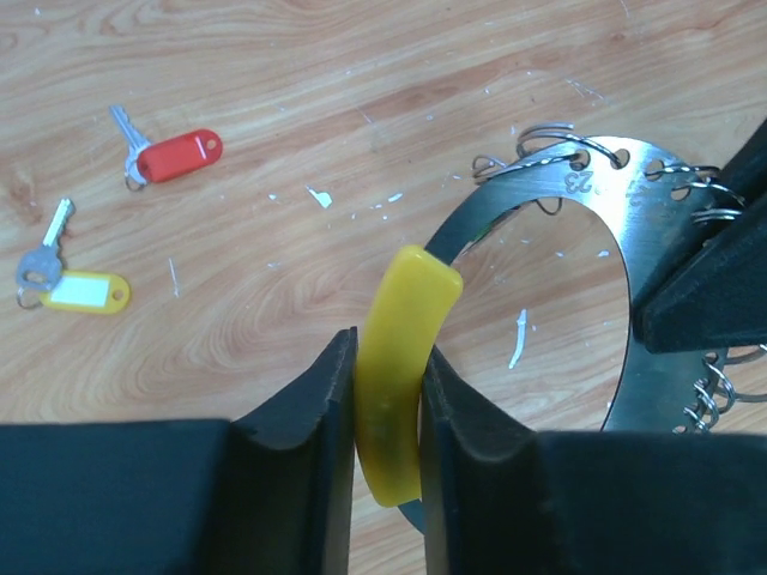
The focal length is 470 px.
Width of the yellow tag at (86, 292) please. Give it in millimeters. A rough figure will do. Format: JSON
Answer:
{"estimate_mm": 22}
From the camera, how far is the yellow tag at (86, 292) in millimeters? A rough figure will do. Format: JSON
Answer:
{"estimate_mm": 254}
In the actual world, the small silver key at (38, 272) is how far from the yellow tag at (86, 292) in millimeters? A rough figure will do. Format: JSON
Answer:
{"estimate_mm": 29}
